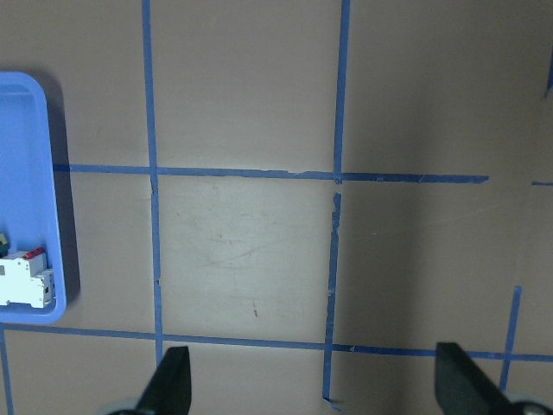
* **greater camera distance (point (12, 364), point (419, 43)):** Point (12, 364).
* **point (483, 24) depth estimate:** 46 cm.
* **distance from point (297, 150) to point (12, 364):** 54 cm.
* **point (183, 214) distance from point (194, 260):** 7 cm.
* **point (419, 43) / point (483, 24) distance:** 7 cm.
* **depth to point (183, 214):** 54 cm.
